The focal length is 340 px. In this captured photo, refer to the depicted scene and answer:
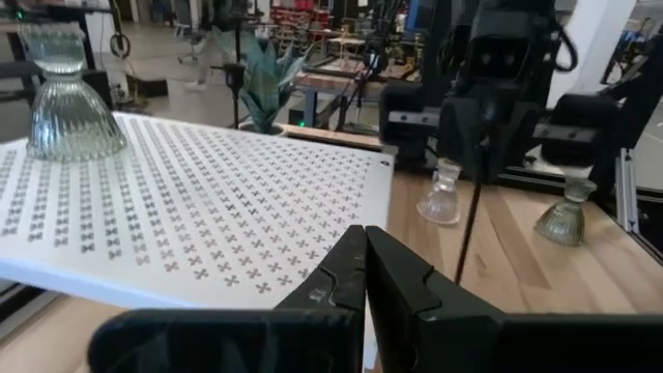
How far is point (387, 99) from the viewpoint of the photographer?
1.033 feet

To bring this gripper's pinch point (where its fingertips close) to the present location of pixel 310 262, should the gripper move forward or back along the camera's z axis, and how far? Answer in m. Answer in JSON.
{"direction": "forward", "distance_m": 0.071}

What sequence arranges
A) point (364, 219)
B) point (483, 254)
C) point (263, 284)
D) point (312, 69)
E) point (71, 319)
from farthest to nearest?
point (312, 69) > point (483, 254) > point (71, 319) > point (364, 219) > point (263, 284)

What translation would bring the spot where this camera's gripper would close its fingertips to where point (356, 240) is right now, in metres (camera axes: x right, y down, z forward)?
(-0.004, -0.005, -0.018)

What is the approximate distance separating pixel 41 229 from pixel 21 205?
3.6 centimetres

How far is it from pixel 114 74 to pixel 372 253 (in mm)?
4116

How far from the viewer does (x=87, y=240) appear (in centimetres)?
17.8

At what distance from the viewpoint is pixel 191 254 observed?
178 mm

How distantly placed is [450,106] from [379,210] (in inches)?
4.67

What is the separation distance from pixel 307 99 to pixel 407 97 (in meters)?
1.546

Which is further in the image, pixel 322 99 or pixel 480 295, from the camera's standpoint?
pixel 322 99

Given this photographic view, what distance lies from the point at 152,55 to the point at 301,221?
15.716ft

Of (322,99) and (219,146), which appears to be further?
(322,99)

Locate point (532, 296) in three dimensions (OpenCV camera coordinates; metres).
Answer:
(0.237, 0.128, 0.397)

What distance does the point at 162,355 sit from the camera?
3.5 centimetres

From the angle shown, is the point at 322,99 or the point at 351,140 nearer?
the point at 351,140

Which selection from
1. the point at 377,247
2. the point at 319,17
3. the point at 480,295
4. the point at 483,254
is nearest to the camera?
the point at 377,247

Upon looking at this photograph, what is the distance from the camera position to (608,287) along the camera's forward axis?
424 mm

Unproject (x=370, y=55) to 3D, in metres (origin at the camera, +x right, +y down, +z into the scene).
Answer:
(0.164, -0.607, 1.517)

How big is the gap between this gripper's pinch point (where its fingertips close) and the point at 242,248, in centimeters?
9.9

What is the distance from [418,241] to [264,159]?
273 millimetres

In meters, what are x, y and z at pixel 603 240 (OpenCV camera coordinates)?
(0.426, 0.081, 0.525)

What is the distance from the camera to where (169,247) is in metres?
0.180

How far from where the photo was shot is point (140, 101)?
3.434 m

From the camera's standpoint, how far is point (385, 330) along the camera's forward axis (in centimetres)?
7.8

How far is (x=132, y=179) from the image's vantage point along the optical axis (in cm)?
24.4

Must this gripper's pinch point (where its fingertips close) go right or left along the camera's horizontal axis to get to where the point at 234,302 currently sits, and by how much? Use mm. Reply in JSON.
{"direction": "left", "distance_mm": 55}
